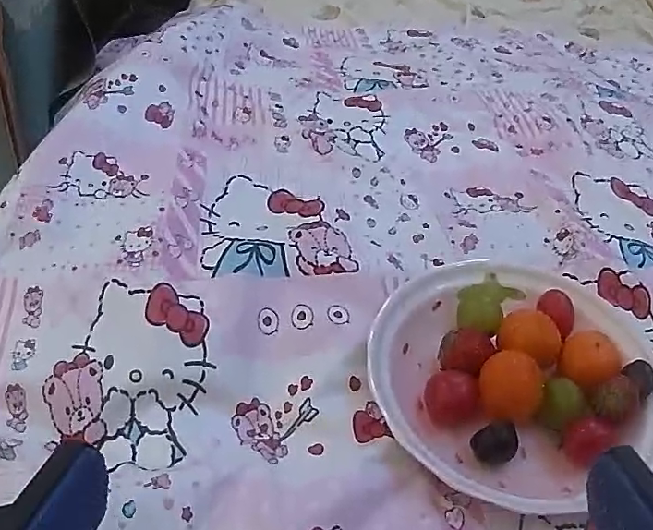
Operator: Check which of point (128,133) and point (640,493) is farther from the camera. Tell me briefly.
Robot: Point (128,133) is farther.
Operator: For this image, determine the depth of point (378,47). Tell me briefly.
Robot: Around 781 millimeters.
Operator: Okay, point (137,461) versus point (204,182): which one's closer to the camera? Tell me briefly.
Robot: Point (137,461) is nearer.
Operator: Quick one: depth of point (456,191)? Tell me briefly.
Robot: It's about 505 millimeters away.
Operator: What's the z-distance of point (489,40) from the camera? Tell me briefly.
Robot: The depth is 853 millimeters.
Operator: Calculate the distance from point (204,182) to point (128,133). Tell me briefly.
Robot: Estimated: 89 millimeters.
